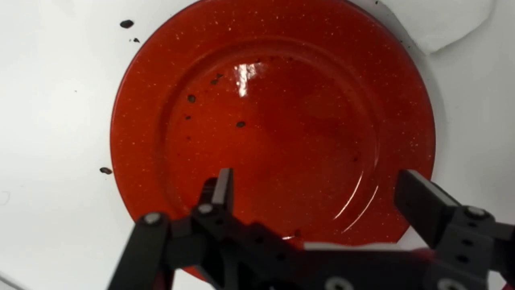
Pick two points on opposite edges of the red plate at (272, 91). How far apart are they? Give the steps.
True size ≈ 24.9 cm
Edge pixels: (112, 120), (433, 123)
Apparent size = √((433 − 112)² + (123 − 120)²) = 321 px
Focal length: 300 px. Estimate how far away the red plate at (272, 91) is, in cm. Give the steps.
Depth = focal length × true size / apparent size = 300 × 24.9 / 321 = 23.3 cm
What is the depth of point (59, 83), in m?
0.270
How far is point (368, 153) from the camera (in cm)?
24.4
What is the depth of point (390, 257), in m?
0.095
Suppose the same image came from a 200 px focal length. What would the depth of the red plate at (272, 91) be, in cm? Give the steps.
Depth = focal length × true size / apparent size = 200 × 24.9 / 321 = 15.5 cm
